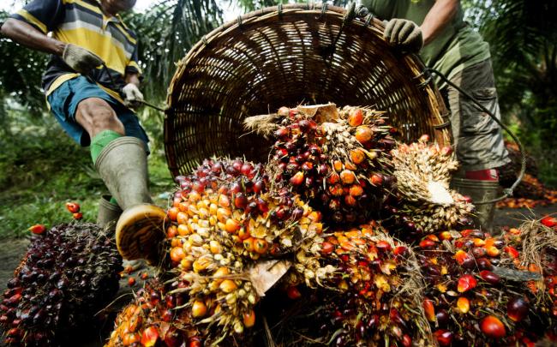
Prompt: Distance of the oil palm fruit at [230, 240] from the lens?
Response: Its depth is about 28.3 inches.

